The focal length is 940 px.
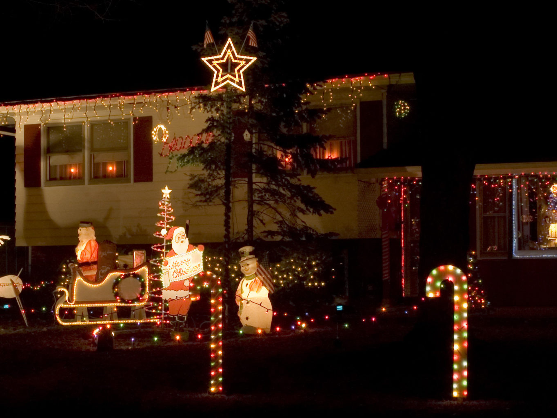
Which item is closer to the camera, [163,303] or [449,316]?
[449,316]

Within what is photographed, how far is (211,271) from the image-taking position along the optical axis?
18.1 metres

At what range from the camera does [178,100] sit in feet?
69.8

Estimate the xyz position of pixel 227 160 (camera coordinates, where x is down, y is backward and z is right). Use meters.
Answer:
(-0.92, -17.83, -0.97)

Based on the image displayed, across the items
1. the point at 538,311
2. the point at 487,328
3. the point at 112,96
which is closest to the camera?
the point at 487,328

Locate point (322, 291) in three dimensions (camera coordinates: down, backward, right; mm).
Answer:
(1719, -19639, 905)

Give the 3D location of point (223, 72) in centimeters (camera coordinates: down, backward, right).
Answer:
(-221, -1534, -90)

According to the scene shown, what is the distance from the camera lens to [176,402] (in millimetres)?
8894

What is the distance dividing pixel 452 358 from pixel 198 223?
12.0 meters

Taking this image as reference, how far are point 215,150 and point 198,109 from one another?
100 inches

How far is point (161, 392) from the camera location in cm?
955

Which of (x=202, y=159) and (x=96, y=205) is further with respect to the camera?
(x=96, y=205)

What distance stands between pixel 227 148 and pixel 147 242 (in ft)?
15.4

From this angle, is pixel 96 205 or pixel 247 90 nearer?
pixel 247 90

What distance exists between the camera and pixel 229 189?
18.1 metres

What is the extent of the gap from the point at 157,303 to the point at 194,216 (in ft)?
15.1

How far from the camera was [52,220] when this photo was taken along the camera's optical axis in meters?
22.5

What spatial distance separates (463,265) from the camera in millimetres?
11260

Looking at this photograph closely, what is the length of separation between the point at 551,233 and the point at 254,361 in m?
9.39

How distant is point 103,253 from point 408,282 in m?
6.76

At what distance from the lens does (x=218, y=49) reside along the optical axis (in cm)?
1772

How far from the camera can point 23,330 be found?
16.2 metres

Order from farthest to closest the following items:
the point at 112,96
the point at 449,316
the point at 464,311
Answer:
the point at 112,96 > the point at 449,316 > the point at 464,311
